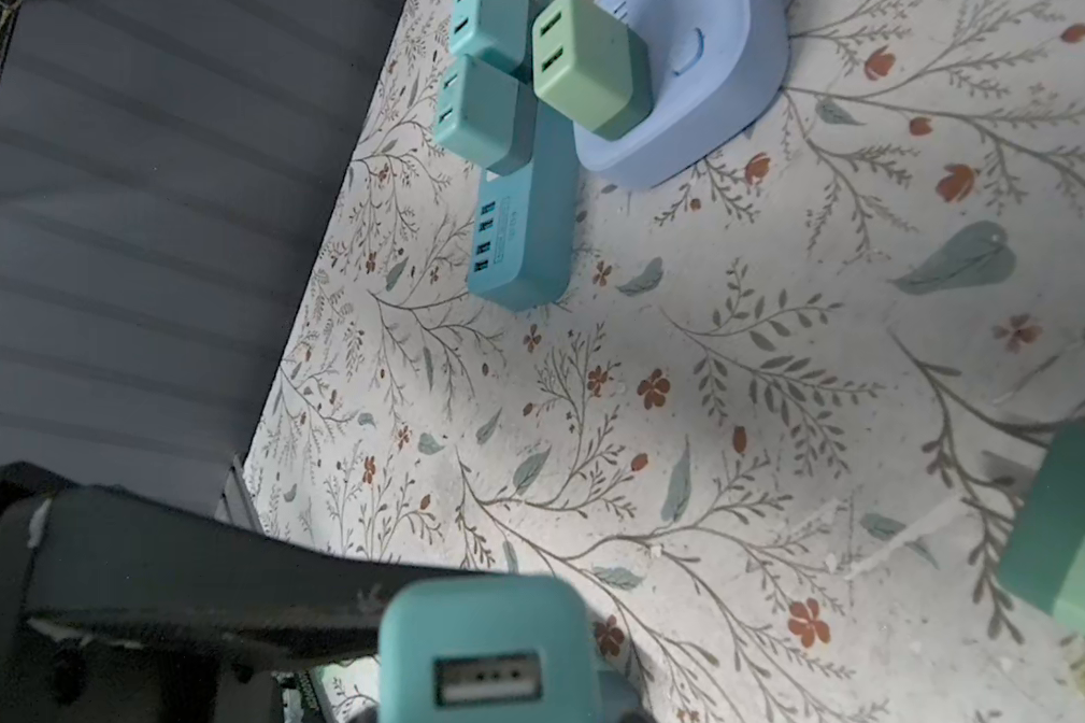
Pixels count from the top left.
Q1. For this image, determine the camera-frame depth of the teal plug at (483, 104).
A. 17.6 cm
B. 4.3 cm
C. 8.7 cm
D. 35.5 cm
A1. D. 35.5 cm

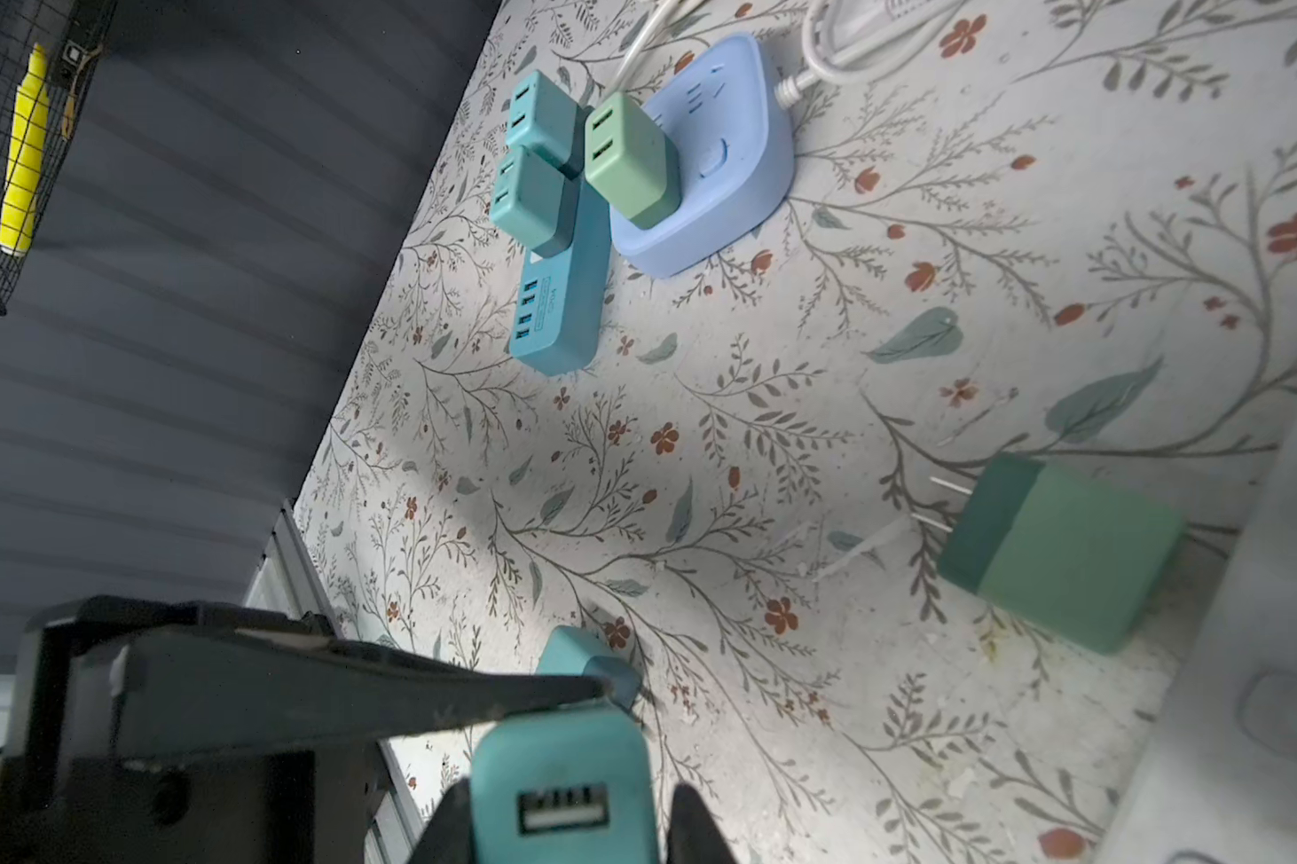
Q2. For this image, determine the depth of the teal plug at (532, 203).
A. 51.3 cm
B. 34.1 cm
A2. B. 34.1 cm

